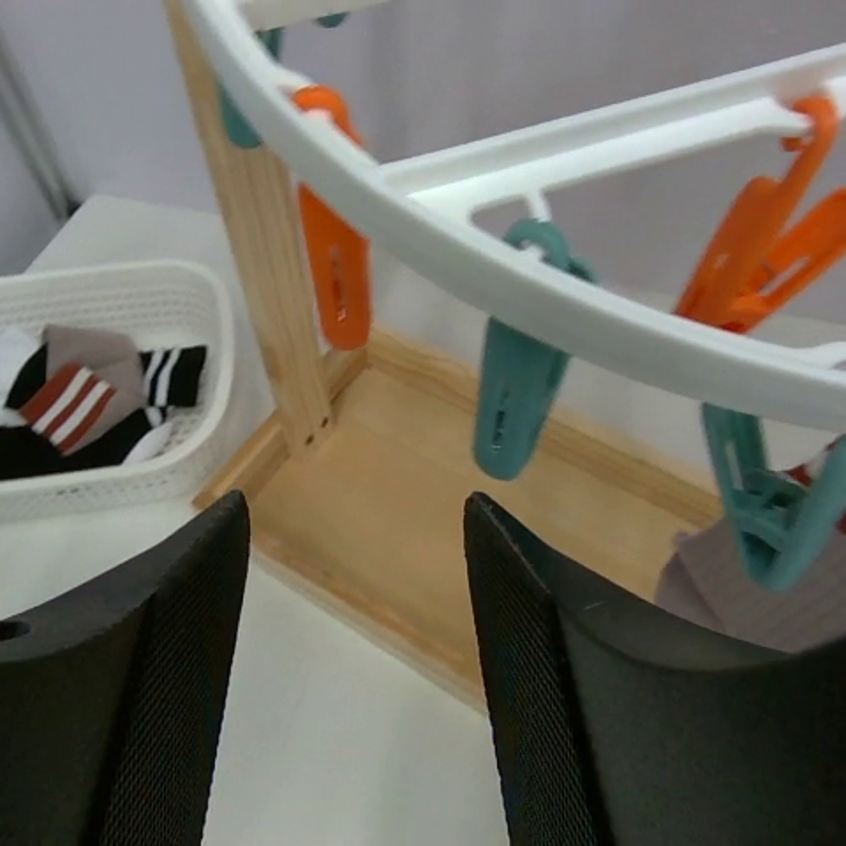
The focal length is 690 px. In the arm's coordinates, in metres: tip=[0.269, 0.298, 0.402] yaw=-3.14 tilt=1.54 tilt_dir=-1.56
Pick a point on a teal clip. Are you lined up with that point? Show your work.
Teal clip: at (772, 513)
Going straight down, the gripper lands at: (423, 806)
Gap right in the image ≈ 0.096 m
Gap up in the image ≈ 0.005 m
Image right, in the arm's axes = (cos(yaw), sin(yaw)) = (cos(-3.14), sin(-3.14)) = (-1.000, -0.002)
Image up, in the arm's axes = (-sin(yaw), cos(yaw)) = (0.002, -1.000)
Move = gap right * image right + gap up * image up = 0.096 * (-1.000, -0.002) + 0.005 * (0.002, -1.000) = (-0.096, -0.005) m
Target = tip + move = (0.269, 0.298) + (-0.096, -0.005) = (0.173, 0.293) m
Distance to move = sqrt((-0.096)^2 + (-0.005)^2) = 0.096 m
Lined up (within 0.02 m)? 0.096 >= 0.02, so no
